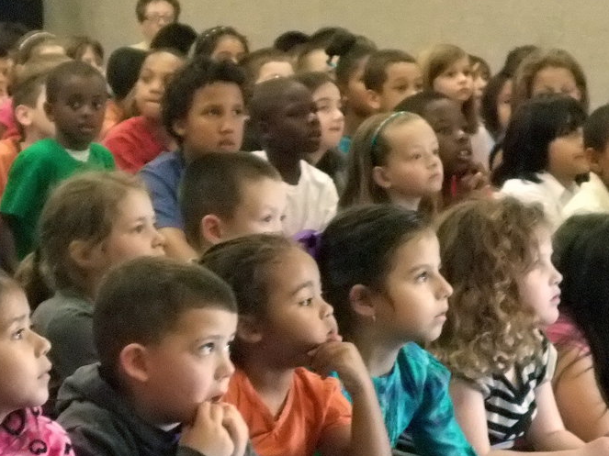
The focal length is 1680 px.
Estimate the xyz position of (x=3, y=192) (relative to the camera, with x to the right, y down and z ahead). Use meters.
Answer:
(-0.90, -0.11, 4.97)

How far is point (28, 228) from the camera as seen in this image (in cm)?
460

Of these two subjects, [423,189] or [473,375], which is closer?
[473,375]

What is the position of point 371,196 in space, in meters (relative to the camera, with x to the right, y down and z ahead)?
(0.18, -0.08, 4.50)

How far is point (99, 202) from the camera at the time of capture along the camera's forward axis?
10.4 feet

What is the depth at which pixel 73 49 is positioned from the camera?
23.2 ft

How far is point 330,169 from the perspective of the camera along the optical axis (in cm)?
502

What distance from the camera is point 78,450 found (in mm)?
2529

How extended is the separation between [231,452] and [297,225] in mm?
2117

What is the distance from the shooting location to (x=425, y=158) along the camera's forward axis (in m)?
4.42

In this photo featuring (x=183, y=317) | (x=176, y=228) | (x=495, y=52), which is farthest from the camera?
(x=495, y=52)

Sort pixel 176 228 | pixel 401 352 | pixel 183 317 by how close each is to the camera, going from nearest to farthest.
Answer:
pixel 183 317
pixel 401 352
pixel 176 228

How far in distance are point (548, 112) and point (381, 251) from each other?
2221mm

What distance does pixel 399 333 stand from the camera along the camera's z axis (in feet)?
10.0

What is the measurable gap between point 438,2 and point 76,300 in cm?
628

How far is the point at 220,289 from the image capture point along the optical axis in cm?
258

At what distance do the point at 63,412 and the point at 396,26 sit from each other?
6.78 meters

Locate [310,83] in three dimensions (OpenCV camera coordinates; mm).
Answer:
(19, -426, 4963)

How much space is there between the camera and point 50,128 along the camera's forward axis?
16.9 feet

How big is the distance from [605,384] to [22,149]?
2401mm

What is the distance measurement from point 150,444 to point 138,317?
196mm

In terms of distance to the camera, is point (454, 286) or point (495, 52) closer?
point (454, 286)

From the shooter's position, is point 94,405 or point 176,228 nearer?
point 94,405
